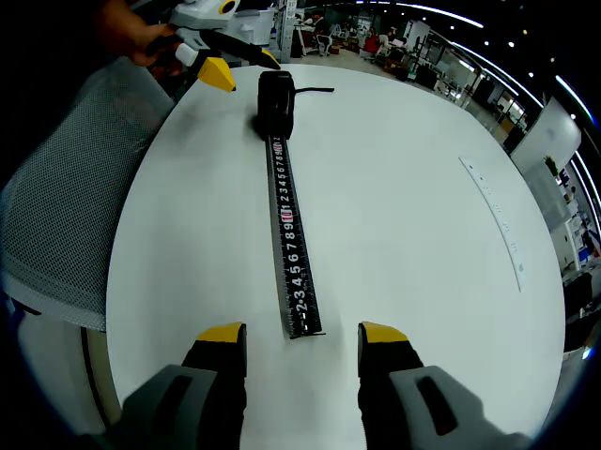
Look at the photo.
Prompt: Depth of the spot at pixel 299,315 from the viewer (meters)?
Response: 0.131

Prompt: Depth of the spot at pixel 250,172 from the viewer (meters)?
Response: 0.206

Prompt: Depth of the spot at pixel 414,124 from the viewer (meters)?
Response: 0.324

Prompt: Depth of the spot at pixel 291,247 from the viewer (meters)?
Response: 0.158

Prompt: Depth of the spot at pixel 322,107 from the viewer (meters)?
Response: 0.297

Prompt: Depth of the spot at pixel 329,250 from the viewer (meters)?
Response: 0.172

